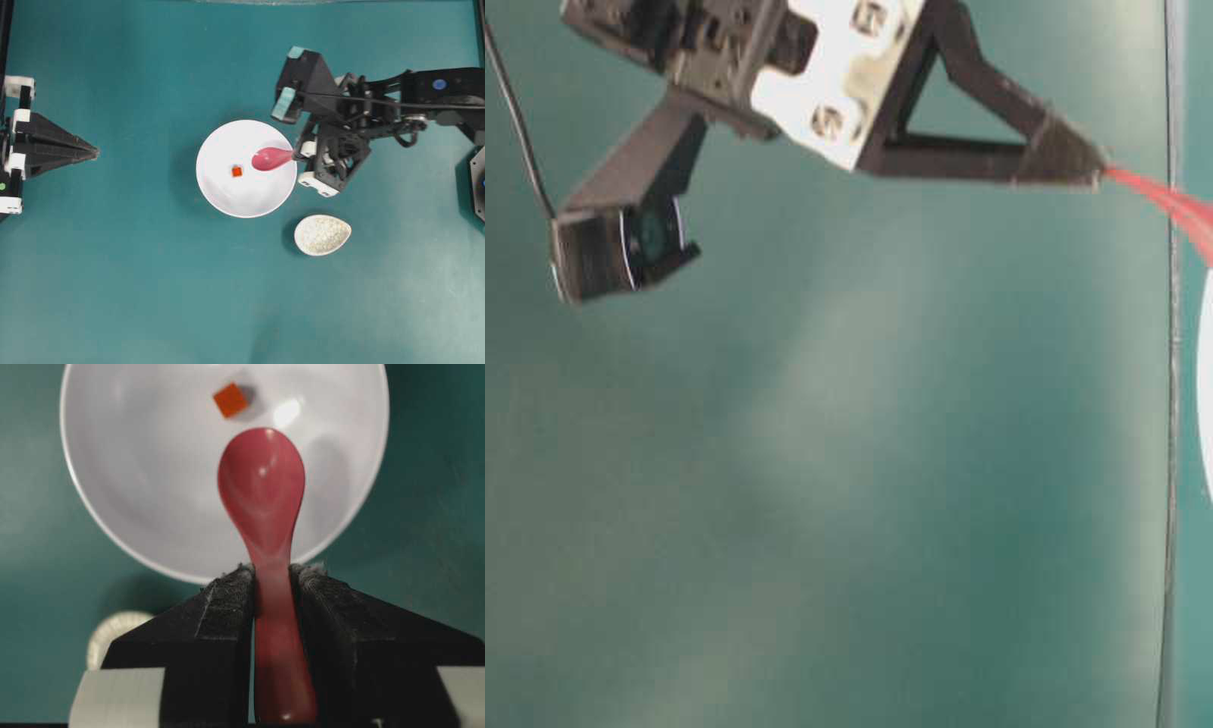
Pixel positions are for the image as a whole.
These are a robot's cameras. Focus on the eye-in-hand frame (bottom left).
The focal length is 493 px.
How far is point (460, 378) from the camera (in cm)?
26.6
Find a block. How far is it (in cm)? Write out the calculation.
Pixel: (229, 399)
Edge pixels: (222, 388), (238, 412)
Apparent size = √((238 − 222)² + (412 − 388)²) = 29 px
Actual size ≈ 1.4 cm
Depth = focal length × actual size ÷ apparent size = 493 × 1.4 ÷ 29 = 23.8 cm
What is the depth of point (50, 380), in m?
0.301
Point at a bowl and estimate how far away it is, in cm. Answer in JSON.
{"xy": [137, 500], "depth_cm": 25.7}
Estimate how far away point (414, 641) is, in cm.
8.5
